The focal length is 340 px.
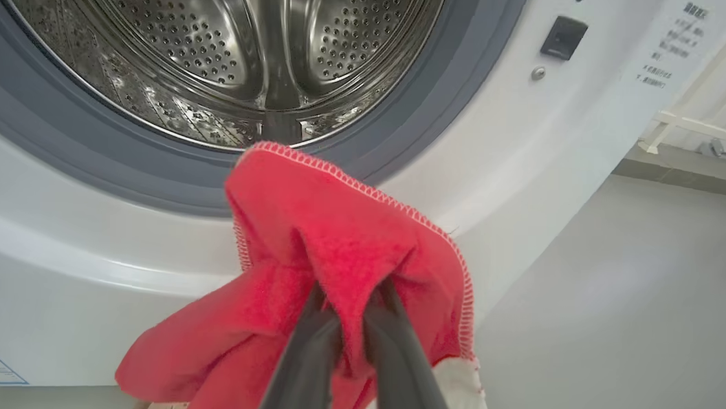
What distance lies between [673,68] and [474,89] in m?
0.121

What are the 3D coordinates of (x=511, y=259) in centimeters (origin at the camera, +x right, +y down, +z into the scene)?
(13.7, 5.1, 31.1)

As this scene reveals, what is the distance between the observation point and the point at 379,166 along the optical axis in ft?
0.770

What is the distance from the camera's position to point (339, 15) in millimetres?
419

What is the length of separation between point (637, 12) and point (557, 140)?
0.081 m

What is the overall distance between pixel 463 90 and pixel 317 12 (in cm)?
30.4

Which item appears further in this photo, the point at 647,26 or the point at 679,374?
the point at 679,374

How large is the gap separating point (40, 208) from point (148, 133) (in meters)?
0.087

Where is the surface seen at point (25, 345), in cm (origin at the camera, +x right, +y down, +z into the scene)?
(-31.7, 13.3, 28.8)

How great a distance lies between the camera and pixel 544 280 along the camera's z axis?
70.6 centimetres

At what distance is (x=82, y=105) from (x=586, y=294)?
85.7 cm

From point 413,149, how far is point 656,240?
108.2 cm

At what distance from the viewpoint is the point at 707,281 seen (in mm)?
847

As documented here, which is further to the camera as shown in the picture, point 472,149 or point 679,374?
point 679,374

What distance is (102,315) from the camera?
0.271 meters

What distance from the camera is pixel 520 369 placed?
0.527 meters

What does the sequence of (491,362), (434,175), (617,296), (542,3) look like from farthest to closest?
(617,296) > (491,362) > (434,175) > (542,3)

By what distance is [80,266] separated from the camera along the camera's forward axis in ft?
0.774

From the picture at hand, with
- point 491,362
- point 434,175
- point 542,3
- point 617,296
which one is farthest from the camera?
point 617,296

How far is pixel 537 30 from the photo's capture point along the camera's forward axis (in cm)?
19.1

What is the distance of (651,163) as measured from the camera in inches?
50.97

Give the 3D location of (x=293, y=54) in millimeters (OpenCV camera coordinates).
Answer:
(-96, -210, 467)
